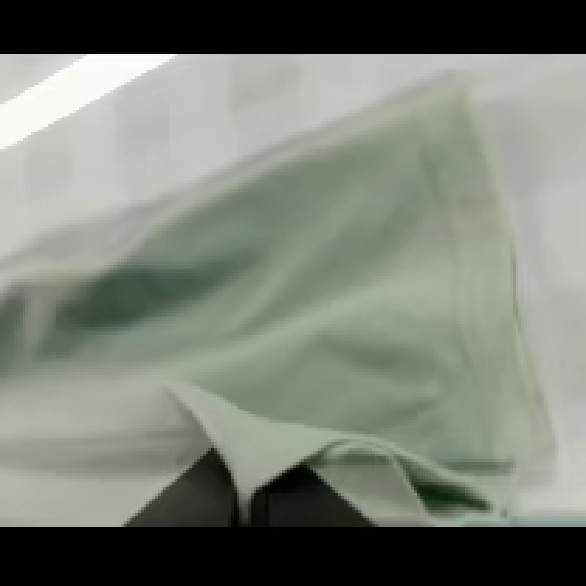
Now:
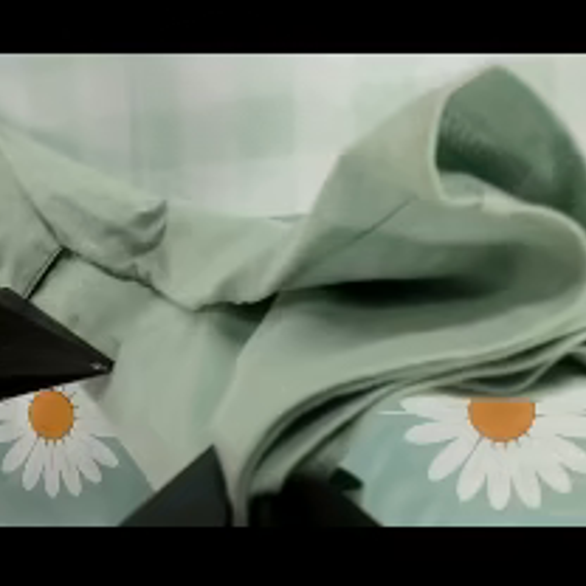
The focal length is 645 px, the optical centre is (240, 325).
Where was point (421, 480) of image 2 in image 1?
out of view
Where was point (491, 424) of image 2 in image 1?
out of view
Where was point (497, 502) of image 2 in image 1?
out of view
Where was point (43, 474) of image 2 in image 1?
out of view
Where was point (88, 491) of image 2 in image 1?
out of view
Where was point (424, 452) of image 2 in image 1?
out of view
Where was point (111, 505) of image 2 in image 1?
out of view
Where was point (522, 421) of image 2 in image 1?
out of view
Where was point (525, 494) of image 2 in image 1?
out of view
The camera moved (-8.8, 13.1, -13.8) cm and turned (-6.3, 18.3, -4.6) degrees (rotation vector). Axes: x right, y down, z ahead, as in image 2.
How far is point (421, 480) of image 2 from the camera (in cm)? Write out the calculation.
Same point in image 1: out of view, so can't triangulate
Estimated depth ≈ 42.4 cm
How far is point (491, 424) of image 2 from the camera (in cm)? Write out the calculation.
Same point in image 1: out of view, so can't triangulate
Estimated depth ≈ 41.3 cm
